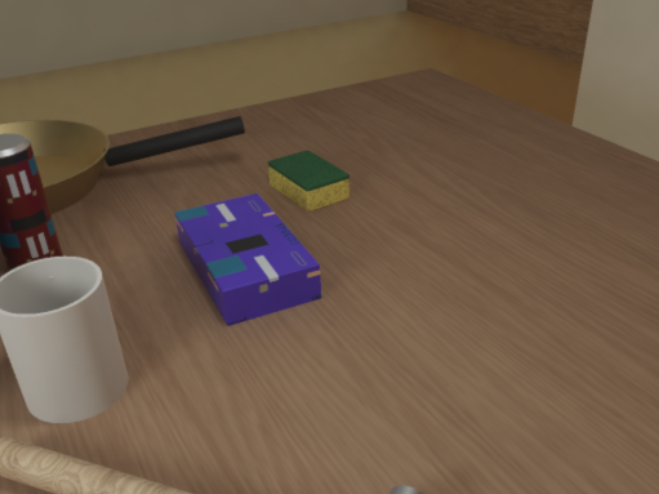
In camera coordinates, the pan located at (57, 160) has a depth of 36.6 inches.
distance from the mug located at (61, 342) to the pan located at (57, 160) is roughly 20.3 inches
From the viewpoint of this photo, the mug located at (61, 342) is 19.0 inches away.
